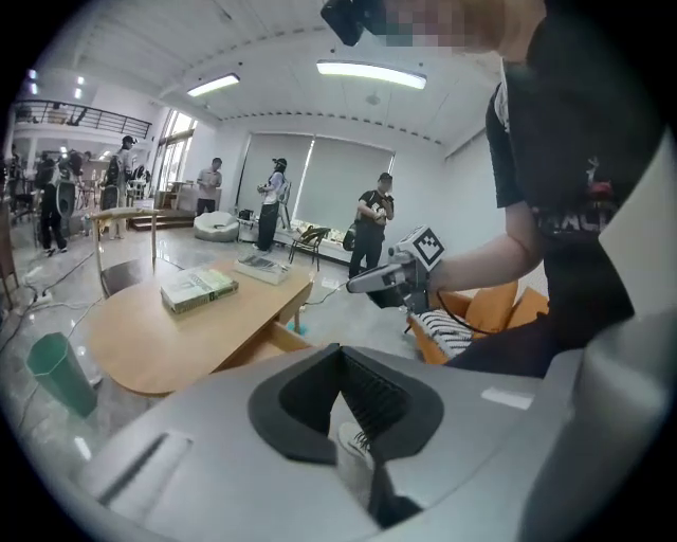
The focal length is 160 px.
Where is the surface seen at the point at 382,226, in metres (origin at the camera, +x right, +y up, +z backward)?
(0.599, 0.561, -2.029)

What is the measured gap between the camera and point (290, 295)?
679 millimetres

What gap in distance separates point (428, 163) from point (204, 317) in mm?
3832

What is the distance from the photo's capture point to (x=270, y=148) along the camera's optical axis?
10.316 feet

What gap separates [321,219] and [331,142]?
175.1cm

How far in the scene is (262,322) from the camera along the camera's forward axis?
474 millimetres

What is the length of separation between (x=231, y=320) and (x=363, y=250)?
189.8 cm

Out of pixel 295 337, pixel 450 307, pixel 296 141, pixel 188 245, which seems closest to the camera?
pixel 295 337

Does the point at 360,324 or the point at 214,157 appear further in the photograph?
the point at 214,157

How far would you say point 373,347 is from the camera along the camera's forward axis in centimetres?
116.9

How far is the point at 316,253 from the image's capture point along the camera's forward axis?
10.244ft

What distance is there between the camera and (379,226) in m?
2.017

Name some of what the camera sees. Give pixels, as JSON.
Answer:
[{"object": "table", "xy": [159, 344]}]

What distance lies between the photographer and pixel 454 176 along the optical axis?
2.226 meters

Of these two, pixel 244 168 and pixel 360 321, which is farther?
pixel 244 168

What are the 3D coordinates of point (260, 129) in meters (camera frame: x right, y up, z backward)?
(-1.854, 3.373, -2.920)

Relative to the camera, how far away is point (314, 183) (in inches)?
126.63

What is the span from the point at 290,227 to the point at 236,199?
1804 millimetres
